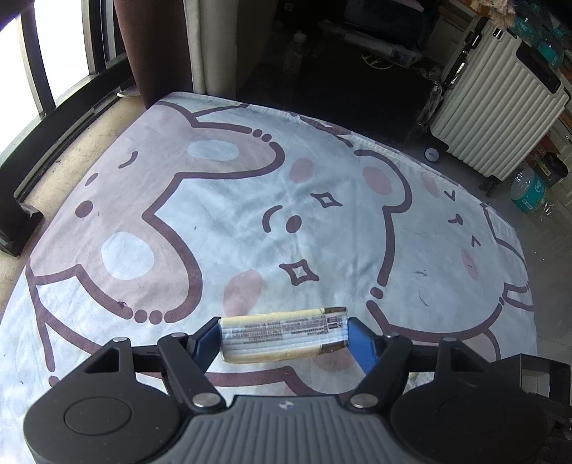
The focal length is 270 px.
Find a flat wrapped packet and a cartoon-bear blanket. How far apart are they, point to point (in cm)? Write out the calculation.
Flat wrapped packet: at (285, 335), depth: about 14.0 cm
Cartoon-bear blanket: at (250, 200), depth: about 27.8 cm
Offset across the image: about 11.0 cm
Depth offset = 27.8 - 14.0 = 13.8 cm
Distance = sqrt(offset across the image^2 + depth offset^2) = sqrt(11.0^2 + 13.8^2) = 17.6 cm
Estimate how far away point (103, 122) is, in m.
0.39
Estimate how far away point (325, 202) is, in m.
0.30
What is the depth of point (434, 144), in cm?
68.5
